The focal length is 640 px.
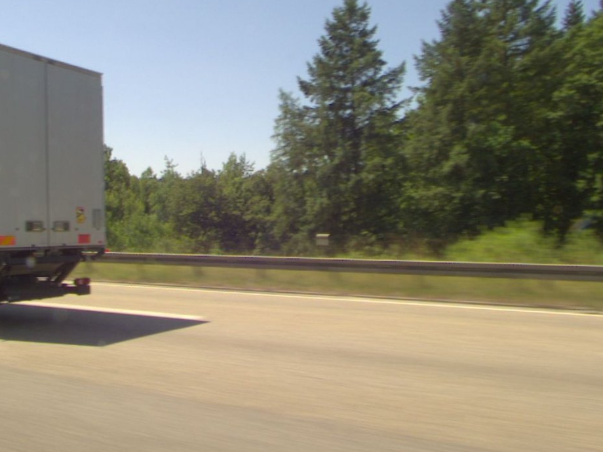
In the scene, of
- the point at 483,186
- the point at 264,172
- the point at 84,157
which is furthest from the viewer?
the point at 264,172

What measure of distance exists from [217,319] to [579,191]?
1829 inches

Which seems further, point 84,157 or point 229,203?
point 229,203

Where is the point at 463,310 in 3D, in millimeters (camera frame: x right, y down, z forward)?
(2900, 1477, 12155)

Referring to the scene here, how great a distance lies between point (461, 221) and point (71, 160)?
141ft

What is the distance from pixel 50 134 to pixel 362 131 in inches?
1834

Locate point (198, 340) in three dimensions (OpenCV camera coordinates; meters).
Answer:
(-1.34, 1.43, 8.23)

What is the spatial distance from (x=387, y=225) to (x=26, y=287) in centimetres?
4446

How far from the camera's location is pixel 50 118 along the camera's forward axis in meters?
8.38

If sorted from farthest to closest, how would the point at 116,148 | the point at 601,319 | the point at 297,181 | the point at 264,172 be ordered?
1. the point at 264,172
2. the point at 297,181
3. the point at 601,319
4. the point at 116,148

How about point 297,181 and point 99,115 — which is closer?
point 99,115

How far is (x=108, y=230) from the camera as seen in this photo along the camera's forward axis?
9370 millimetres

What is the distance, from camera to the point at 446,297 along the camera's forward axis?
44.8 feet

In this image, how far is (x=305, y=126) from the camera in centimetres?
5409

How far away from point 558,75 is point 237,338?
1960 inches

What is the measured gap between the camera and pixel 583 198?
5054cm

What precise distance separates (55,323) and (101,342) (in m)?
1.81

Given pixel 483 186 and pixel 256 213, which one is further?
pixel 256 213

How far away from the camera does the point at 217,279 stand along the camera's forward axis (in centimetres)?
1630

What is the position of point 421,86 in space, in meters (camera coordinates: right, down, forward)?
(9.00, -10.24, 50.41)

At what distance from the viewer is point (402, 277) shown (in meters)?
14.8

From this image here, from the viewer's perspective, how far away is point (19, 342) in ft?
25.7

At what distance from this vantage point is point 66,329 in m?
8.86
